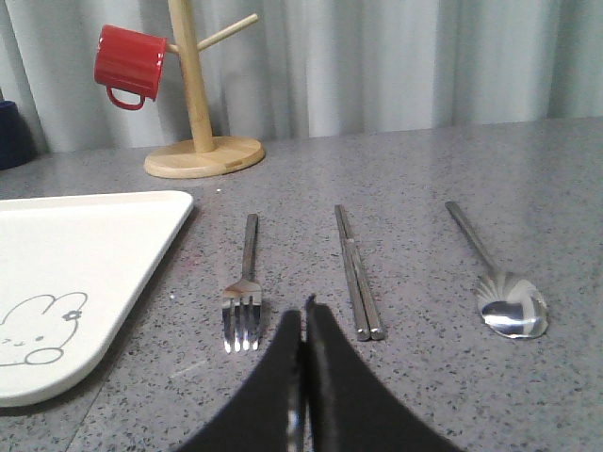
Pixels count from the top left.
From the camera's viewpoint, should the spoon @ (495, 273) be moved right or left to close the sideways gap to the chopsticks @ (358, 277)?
Left.
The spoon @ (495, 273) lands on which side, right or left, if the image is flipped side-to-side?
Left.
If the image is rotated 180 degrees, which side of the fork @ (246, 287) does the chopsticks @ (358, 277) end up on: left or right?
Left.
